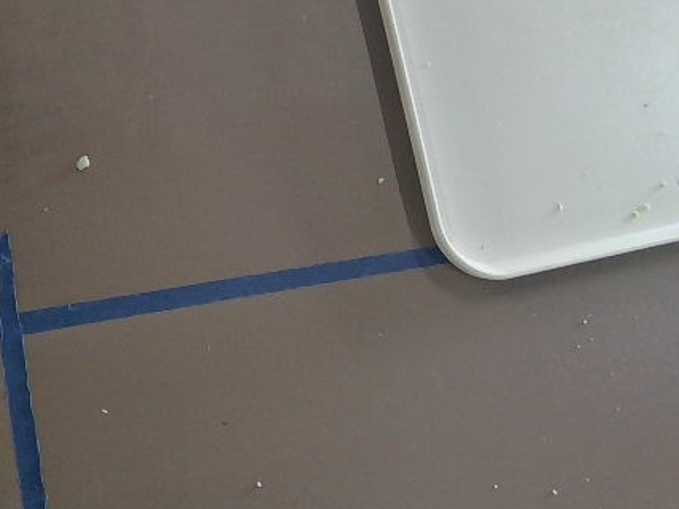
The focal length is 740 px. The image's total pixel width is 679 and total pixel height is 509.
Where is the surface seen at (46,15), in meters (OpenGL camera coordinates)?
(-0.133, 0.109, -0.327)

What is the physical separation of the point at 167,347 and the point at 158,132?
100 millimetres

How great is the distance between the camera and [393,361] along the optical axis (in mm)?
367

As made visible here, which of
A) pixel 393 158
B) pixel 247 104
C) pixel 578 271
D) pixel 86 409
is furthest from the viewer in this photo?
pixel 578 271

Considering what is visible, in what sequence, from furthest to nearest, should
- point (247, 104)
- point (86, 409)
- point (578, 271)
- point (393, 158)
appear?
1. point (578, 271)
2. point (393, 158)
3. point (247, 104)
4. point (86, 409)

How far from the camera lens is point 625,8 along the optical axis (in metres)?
0.454

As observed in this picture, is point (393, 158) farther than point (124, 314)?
Yes

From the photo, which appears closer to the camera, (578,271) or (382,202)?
(382,202)

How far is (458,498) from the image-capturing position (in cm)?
37.0

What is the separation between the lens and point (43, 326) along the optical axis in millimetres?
308

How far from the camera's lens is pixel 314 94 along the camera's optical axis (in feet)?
1.218

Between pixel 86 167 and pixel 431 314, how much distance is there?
0.598 feet

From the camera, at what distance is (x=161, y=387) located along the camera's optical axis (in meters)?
0.324

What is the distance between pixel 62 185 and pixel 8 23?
78 mm

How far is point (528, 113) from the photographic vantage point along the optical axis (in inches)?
16.39

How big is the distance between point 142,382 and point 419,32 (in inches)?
9.07

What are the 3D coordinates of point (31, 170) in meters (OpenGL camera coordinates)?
(-0.135, 0.037, -0.315)

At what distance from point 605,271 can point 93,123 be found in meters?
0.283

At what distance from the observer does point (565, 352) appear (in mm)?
405

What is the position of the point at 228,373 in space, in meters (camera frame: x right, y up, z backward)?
(-0.051, -0.054, -0.336)

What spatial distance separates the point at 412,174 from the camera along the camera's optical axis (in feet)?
1.266

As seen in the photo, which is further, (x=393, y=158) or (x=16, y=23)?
(x=393, y=158)

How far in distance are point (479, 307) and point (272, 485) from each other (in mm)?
139
